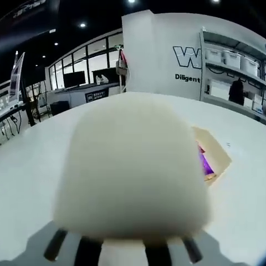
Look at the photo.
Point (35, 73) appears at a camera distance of 4.6 ft.
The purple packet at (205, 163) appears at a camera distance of 0.5 ft.
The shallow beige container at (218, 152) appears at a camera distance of 0.6 ft.
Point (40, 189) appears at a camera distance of 0.4 ft.
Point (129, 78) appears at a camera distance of 7.7 ft.
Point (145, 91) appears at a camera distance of 7.7 ft.
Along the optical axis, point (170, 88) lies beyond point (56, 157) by 6.8 ft.
